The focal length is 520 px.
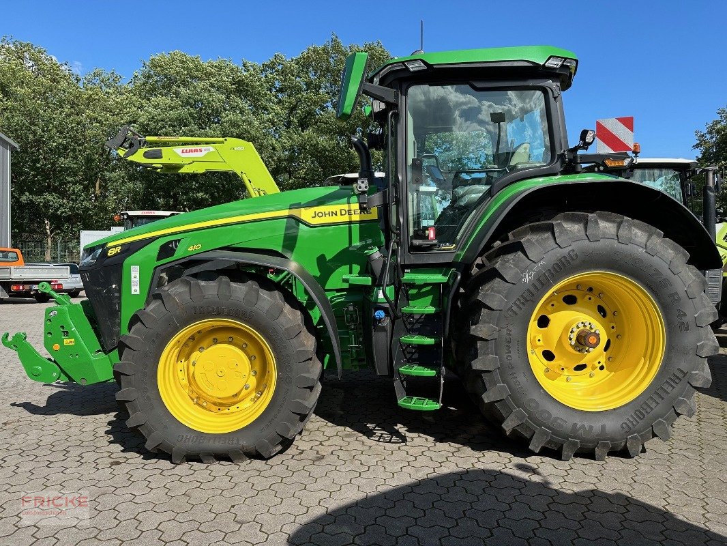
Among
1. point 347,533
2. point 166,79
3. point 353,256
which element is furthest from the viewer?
point 166,79

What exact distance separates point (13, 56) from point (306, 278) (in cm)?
4224

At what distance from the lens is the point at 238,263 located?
148 inches

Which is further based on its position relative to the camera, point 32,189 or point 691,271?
point 32,189

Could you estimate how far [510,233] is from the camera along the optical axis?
143 inches

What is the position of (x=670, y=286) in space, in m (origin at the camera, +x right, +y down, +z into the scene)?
(2.04, 0.09, 3.48)

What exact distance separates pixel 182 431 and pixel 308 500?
1098 mm

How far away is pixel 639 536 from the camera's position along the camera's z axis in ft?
8.61

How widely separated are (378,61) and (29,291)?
19475 millimetres

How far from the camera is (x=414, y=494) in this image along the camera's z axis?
3.07 meters

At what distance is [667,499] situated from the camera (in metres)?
2.98

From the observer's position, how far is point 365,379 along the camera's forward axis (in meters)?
5.62

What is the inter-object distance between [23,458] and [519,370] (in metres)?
3.48

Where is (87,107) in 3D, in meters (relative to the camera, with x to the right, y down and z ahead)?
(-14.91, -8.94, 28.27)

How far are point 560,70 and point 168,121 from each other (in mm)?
19928

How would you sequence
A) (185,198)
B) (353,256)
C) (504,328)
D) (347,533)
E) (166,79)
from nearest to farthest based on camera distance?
(347,533)
(504,328)
(353,256)
(185,198)
(166,79)

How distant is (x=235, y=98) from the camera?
23.4 m

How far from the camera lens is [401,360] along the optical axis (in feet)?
11.9

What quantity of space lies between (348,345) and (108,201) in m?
28.2

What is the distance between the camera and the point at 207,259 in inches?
154

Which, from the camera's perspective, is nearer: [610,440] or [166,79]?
[610,440]

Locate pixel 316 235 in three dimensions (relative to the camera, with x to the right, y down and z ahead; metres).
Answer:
(-0.37, -0.30, 4.09)
